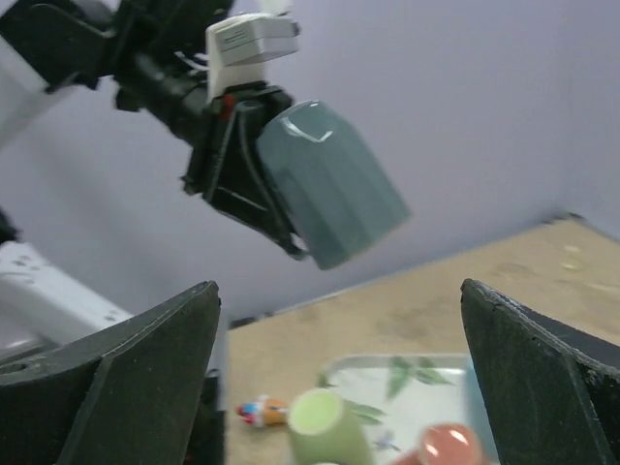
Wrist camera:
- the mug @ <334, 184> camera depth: 11.3in
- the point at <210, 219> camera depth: 30.0in
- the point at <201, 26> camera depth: 13.3in
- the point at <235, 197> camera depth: 14.2in
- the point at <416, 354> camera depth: 23.6in
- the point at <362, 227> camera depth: 11.1in
